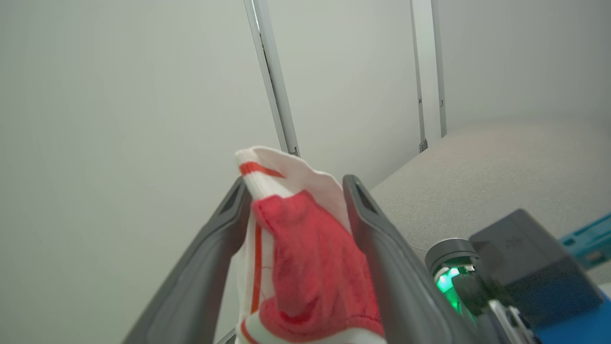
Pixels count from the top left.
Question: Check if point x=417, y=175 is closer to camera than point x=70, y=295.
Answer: No

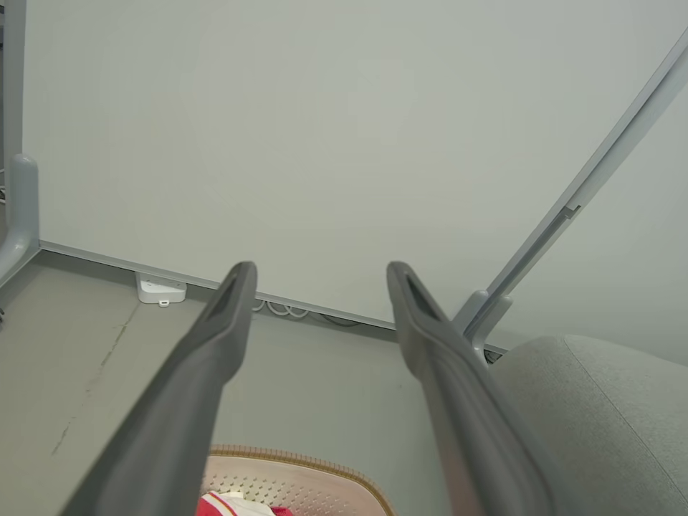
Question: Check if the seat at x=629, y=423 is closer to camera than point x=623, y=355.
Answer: Yes

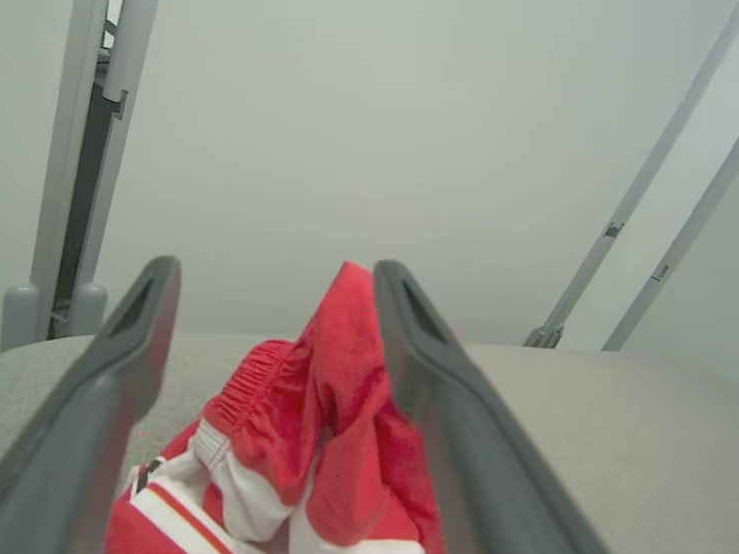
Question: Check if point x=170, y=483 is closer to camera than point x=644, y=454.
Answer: Yes

